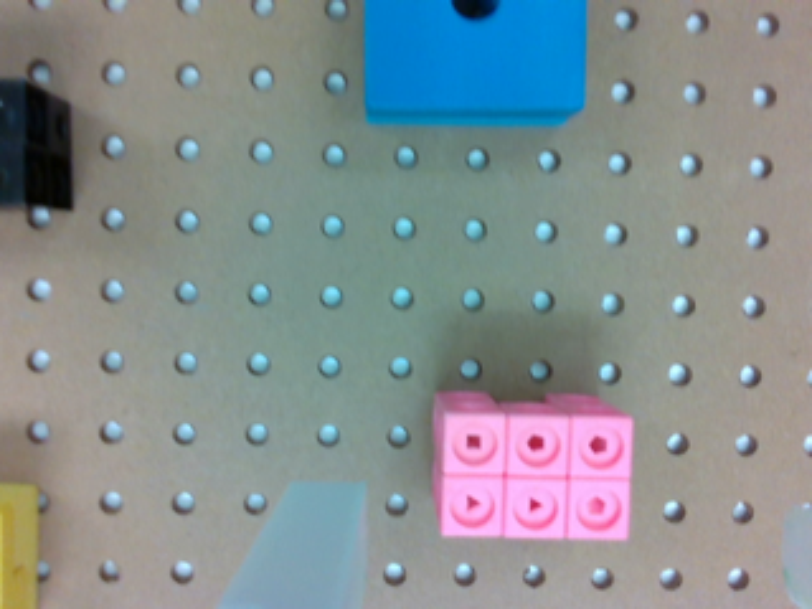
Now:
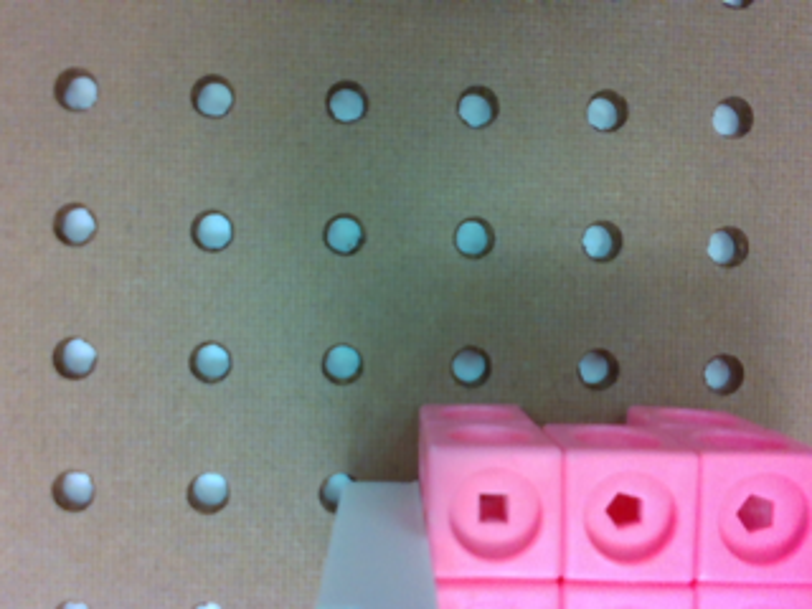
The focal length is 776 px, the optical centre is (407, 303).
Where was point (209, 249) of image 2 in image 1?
[329, 306]
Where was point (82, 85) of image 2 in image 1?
[262, 219]
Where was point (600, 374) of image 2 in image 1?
[542, 373]
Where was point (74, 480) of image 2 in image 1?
[256, 428]
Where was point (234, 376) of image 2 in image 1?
[342, 374]
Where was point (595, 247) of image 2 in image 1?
[540, 303]
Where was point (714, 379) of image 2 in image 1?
[605, 376]
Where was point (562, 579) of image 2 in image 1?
[505, 474]
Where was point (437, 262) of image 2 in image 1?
[452, 313]
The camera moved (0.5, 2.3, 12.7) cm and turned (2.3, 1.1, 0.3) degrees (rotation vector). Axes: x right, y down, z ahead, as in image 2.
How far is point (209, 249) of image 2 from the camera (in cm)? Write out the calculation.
In image 1: (329, 306)
Lens distortion: small
Corrected for the turn = (329, 306) rotated by (-2.3, -1.1, -0.3) degrees = (314, 338)
Disparity in x = 314 - 209 = 105 px
Pixels from centre = 314 - 407 = -93 px
Depth = (focal length × move right - pixels from centre × move ahead) / disparity = (776 × 0.5 - (-93) × 12.7) / 105 = (388 - (-1181.1)) / 105 = 1569.1 / 105 = 14.9 cm
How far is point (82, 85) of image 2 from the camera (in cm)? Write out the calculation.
In image 1: (262, 219)
Lens distortion: small
Corrected for the turn = (262, 219) rotated by (-2.3, -1.1, -0.3) degrees = (247, 251)
Disparity in y = 251 - 85 = 166 px
Pixels from centre = 251 - 303 = -52 px
Depth = (focal length × move down - pixels from centre × move ahead) / disparity = (776 × 2.3 - (-52) × 12.7) / 166 = (1784.8 - (-660.4)) / 166 = 2445.2 / 166 = 14.7 cm
